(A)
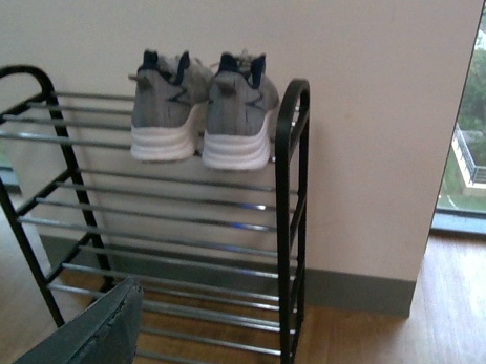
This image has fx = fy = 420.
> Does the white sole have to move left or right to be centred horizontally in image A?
right
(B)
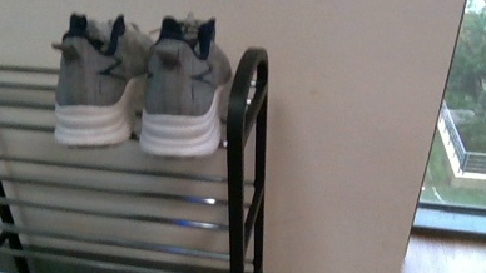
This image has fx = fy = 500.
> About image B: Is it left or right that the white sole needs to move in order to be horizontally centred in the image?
right
